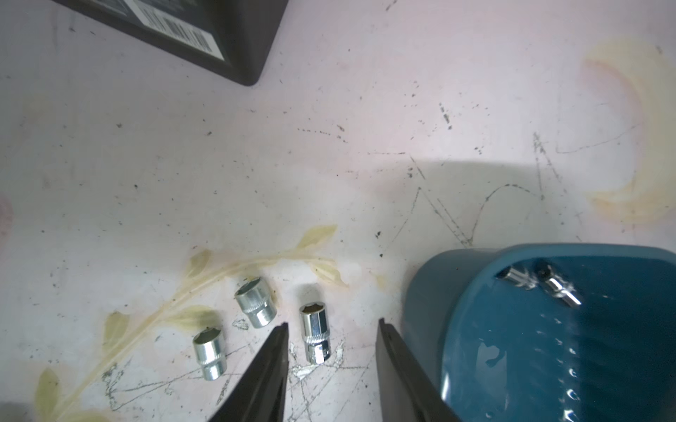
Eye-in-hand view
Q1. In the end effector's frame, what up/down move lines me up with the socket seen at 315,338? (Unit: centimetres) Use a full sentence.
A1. For the arm to point straight at the socket seen at 315,338, its up/down shift in the gripper frame is 4.3 centimeters down.

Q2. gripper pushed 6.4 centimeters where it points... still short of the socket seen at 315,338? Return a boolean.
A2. False

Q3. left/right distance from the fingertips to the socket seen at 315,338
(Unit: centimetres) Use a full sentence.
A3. The left-right offset of the socket seen at 315,338 with respect to the end effector is 1.1 centimeters left.

